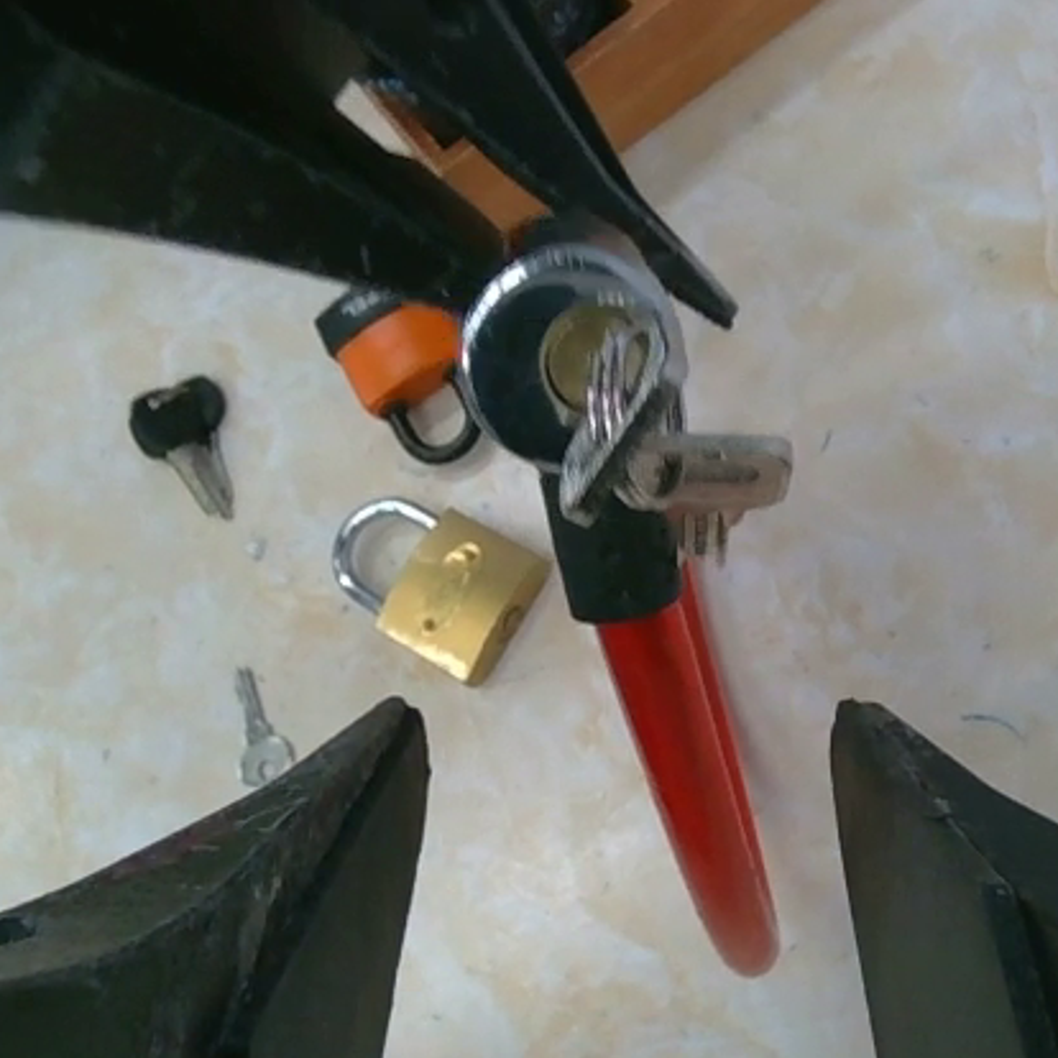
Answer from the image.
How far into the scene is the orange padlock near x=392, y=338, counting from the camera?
From where the picture was taken, the orange padlock near x=392, y=338 is about 385 millimetres away.
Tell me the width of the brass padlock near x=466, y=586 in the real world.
The brass padlock near x=466, y=586 is approximately 46 millimetres in width.
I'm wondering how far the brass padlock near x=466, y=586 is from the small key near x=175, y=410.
The vector from the small key near x=175, y=410 to the brass padlock near x=466, y=586 has a length of 139 millimetres.
